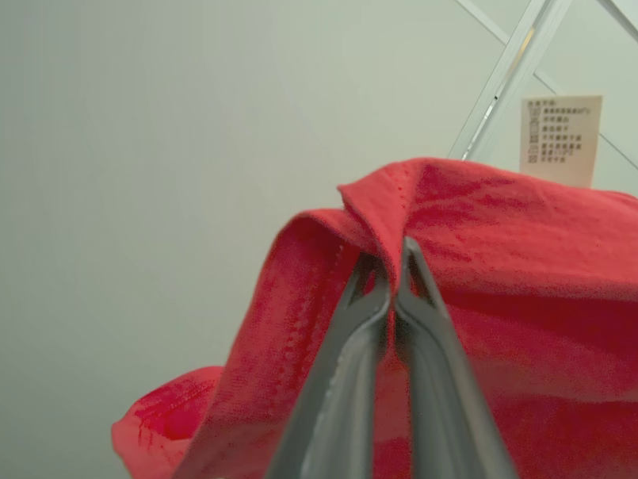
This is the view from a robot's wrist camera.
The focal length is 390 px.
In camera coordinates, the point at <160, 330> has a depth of 47.9 centimetres.
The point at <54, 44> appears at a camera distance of 46.2 centimetres.
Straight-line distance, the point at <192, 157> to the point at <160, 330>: 20.6 centimetres.
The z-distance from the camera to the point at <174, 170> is 47.8 centimetres.
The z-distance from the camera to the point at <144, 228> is 44.8 centimetres.
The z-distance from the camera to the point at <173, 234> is 46.1 centimetres.
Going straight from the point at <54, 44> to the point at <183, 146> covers 17.2 centimetres.
